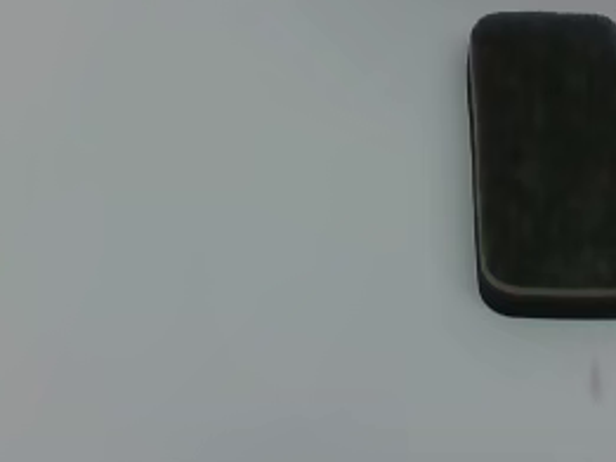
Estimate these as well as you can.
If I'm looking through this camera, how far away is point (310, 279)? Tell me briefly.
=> The depth is 17.1 inches.
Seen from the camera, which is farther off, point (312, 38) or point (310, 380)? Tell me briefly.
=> Point (312, 38).
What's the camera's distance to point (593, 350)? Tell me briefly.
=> The depth is 16.6 inches.
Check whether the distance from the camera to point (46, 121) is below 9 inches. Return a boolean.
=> false
